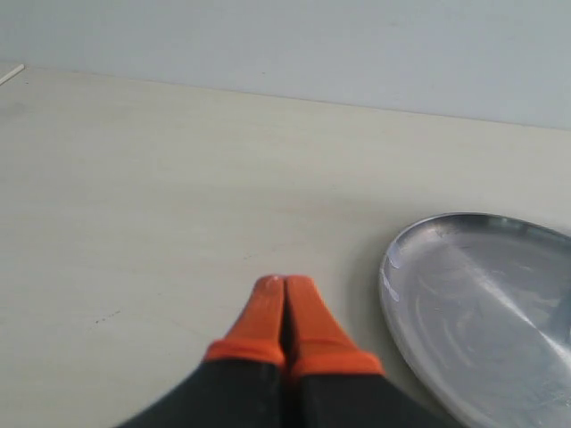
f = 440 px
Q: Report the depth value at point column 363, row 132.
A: 0.594 m
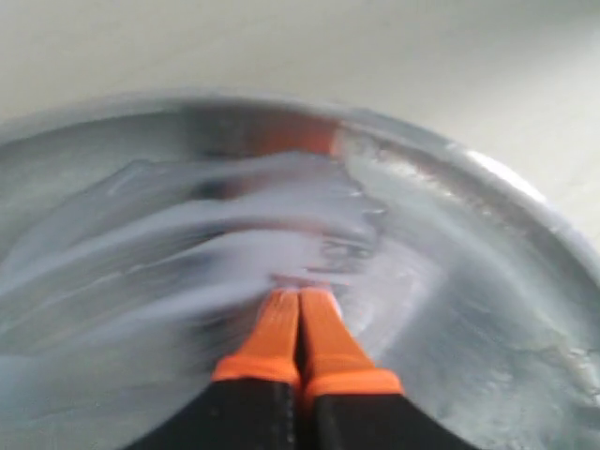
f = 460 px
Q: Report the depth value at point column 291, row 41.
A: 0.107 m
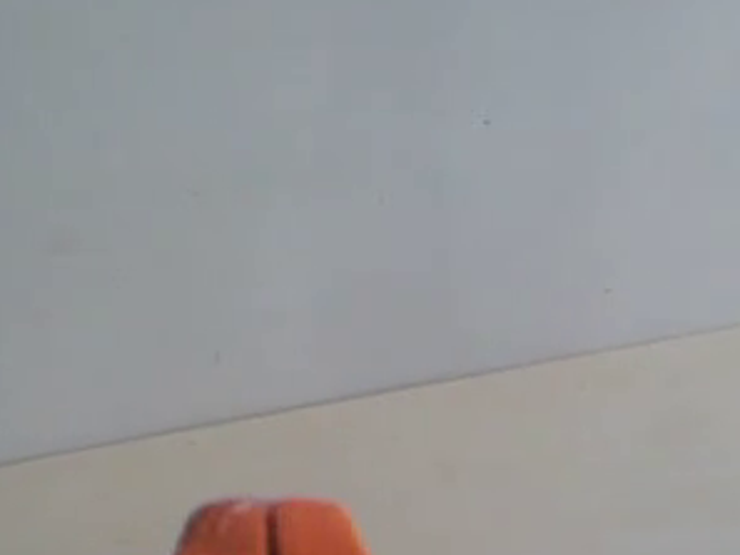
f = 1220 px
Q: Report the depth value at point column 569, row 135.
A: 0.690 m
